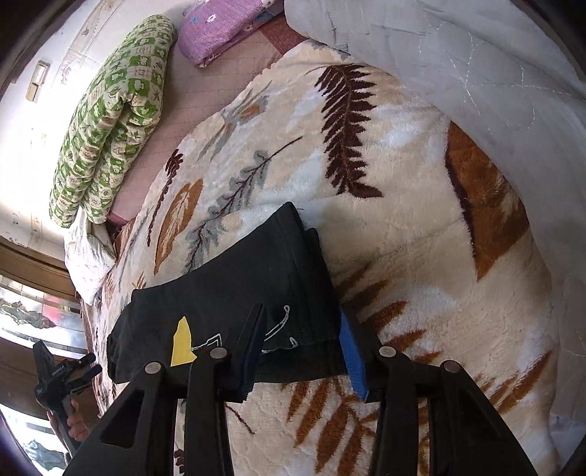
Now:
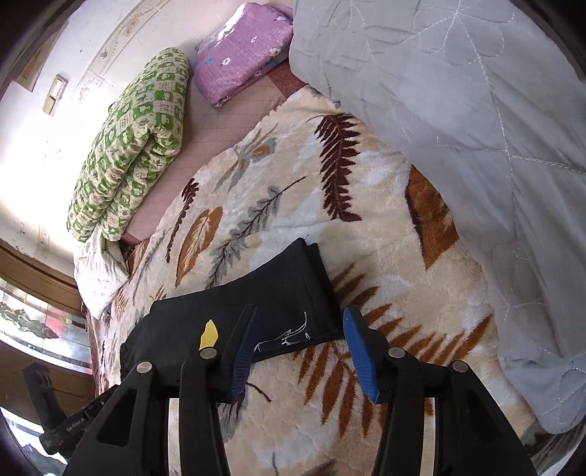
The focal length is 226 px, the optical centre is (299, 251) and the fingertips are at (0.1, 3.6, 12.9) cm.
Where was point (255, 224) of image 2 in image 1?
[237, 199]
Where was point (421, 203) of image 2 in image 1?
[469, 178]
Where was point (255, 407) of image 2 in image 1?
[236, 436]
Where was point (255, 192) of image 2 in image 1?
[239, 159]
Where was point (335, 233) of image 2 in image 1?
[343, 214]
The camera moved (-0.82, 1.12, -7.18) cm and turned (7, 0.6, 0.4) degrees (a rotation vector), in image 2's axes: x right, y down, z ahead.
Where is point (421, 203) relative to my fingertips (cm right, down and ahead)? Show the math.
Same point in image 1: (469, 178)
Lens distortion: too large to triangulate
Estimated depth: about 18.2 cm
Right of the camera: about 11.2 cm
Down from the camera: about -4.4 cm
From the fingertips = (right, down, depth) - fingertips = (11.2, -4.4, 18.2) - (0.1, 3.6, 12.9) = (11.1, -8.0, 5.3) cm
Would the fingertips close on that exact spot? no
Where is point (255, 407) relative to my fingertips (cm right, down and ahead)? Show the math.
Same point in image 1: (236, 436)
Lens distortion: too large to triangulate
Estimated depth: about 19.0 cm
Right of the camera: about -4.6 cm
Down from the camera: about 16.2 cm
From the fingertips = (right, down, depth) - fingertips = (-4.6, 16.2, 19.0) - (0.1, 3.6, 12.9) = (-4.7, 12.6, 6.1) cm
Would the fingertips close on that exact spot? no
